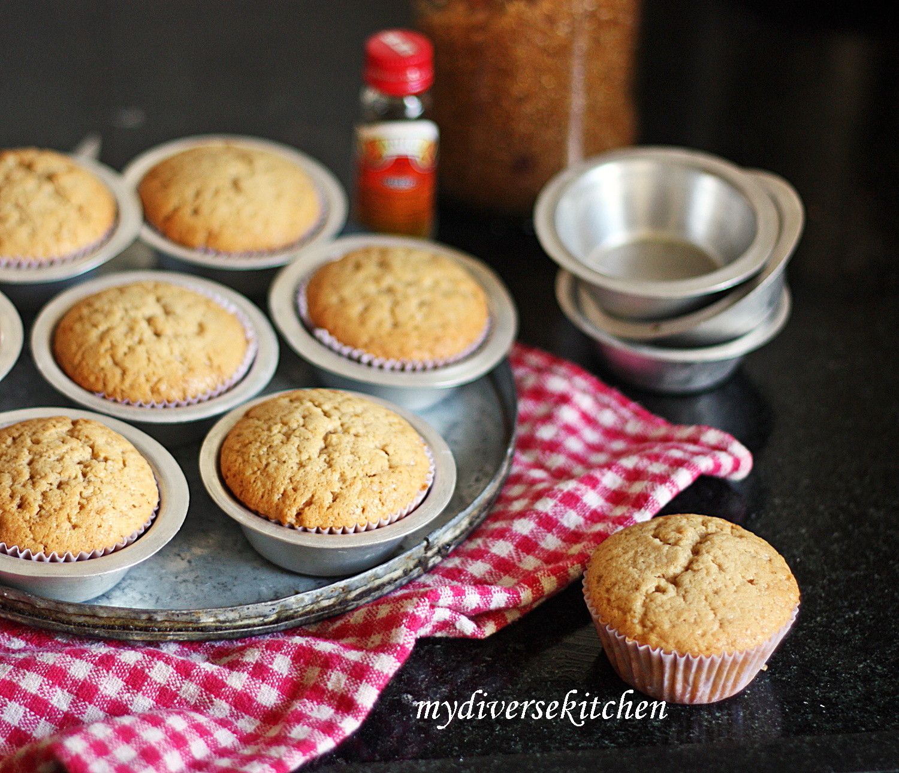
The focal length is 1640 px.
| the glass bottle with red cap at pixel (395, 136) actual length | 8.1 centimetres |
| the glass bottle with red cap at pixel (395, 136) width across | 3.2 centimetres |
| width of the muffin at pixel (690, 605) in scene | 6.3 centimetres |
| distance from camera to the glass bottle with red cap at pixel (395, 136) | 64.3 centimetres |
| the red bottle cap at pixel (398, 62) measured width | 2.6 centimetres |
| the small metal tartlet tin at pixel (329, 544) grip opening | 7.2 centimetres |
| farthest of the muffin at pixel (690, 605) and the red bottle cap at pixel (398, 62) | the red bottle cap |
